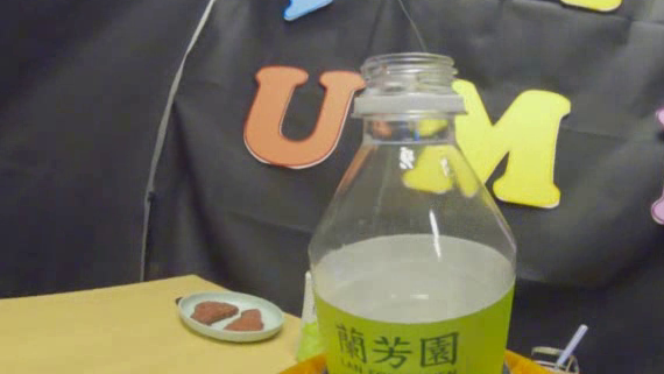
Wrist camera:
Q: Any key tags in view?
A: no
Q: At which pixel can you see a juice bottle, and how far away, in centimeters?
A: column 411, row 325, 8 cm
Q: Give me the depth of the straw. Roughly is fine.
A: The straw sits about 42 cm away.
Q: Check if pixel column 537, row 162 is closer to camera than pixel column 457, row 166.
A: no
